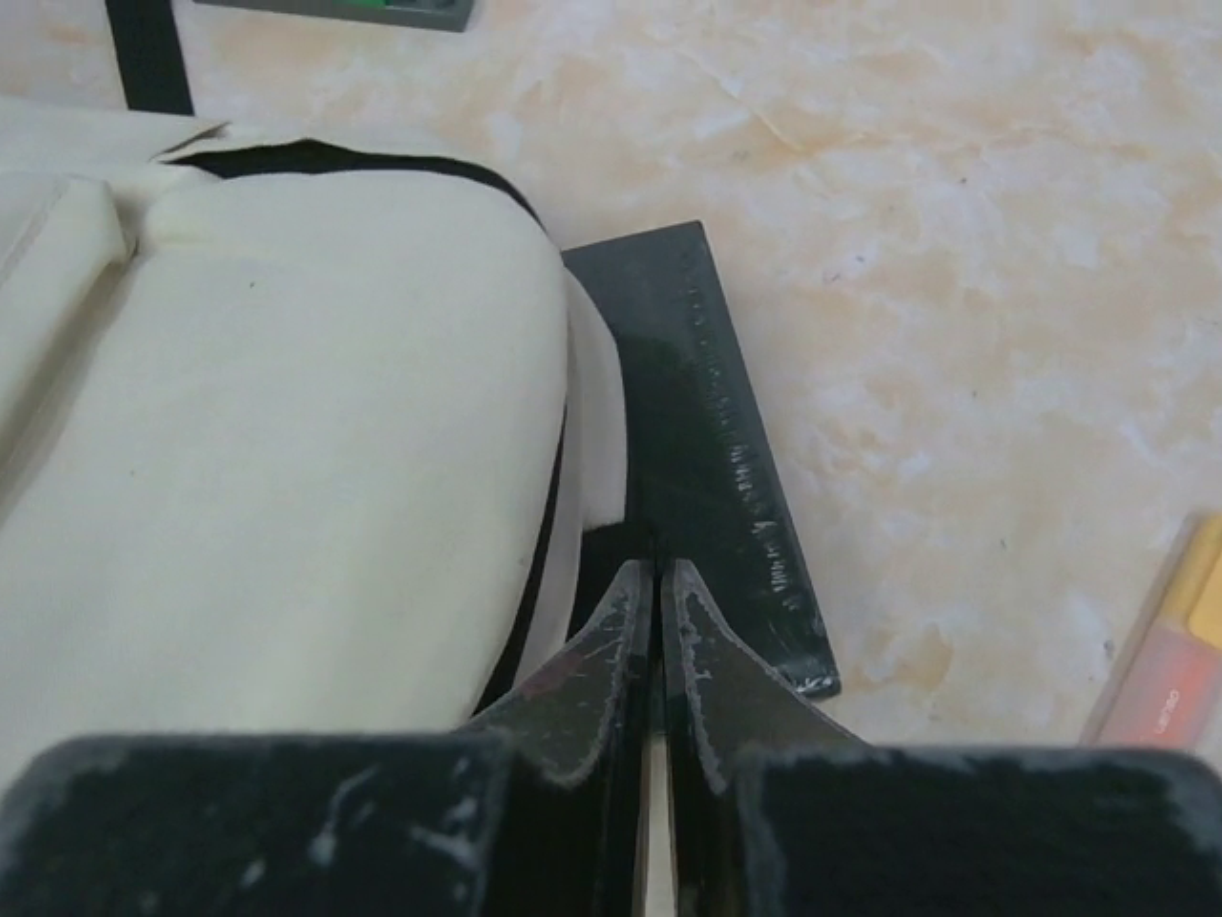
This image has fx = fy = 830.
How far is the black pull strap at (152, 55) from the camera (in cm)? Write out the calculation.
Actual size ≈ 2.7 cm
Edge pixels: (119, 63), (181, 50)
Apparent size = √((181 − 119)² + (63 − 50)²) = 63 px
Distance from the camera = focal length × actual size ÷ apparent size = 830 × 2.7 ÷ 63 = 35.6 cm
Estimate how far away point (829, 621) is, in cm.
26.3
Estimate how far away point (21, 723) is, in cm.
18.3
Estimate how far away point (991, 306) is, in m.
0.300
